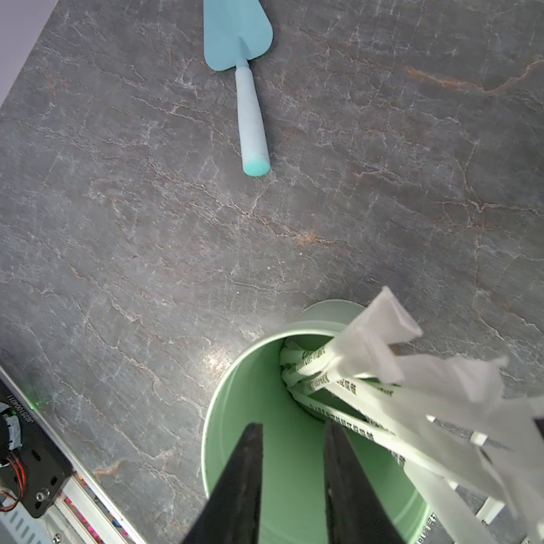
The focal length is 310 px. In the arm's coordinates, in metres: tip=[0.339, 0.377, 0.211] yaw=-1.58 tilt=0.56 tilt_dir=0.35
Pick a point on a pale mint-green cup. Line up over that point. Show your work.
Pale mint-green cup: pixel (295, 512)
Going straight down, the gripper lands at: (336, 340)
Error right in the picture ≈ -0.014 m
Error up in the picture ≈ -0.069 m
Picture right, in the arm's axes = (cos(yaw), sin(yaw)) = (cos(-1.58), sin(-1.58)) = (-0.009, -1.000)
Picture up, in the arm's axes = (-sin(yaw), cos(yaw)) = (1.000, -0.009)
Move = error right × picture right + error up × picture up = -0.014 × (-0.009, -1.000) + (-0.069) × (1.000, -0.009) = (-0.069, 0.015) m
New position = tip + move = (0.339, 0.377) + (-0.069, 0.015) = (0.270, 0.392) m
Distance to move = √((-0.069)² + 0.015²) = 0.071 m
Already lined up (within 0.02 m)? 0.071 ≥ 0.02, so no
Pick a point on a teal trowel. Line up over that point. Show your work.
Teal trowel: pixel (237, 24)
Going straight down, the gripper lands at: (336, 340)
Error right in the picture ≈ -0.096 m
Error up in the picture ≈ 0.288 m
Picture right, in the arm's axes = (cos(yaw), sin(yaw)) = (cos(-1.58), sin(-1.58)) = (-0.009, -1.000)
Picture up, in the arm's axes = (-sin(yaw), cos(yaw)) = (1.000, -0.009)
Move = error right × picture right + error up × picture up = -0.096 × (-0.009, -1.000) + 0.288 × (1.000, -0.009) = (0.289, 0.093) m
New position = tip + move = (0.339, 0.377) + (0.289, 0.093) = (0.628, 0.470) m
Distance to move = √(0.289² + 0.093²) = 0.304 m
Already lined up (within 0.02 m)? 0.304 ≥ 0.02, so no
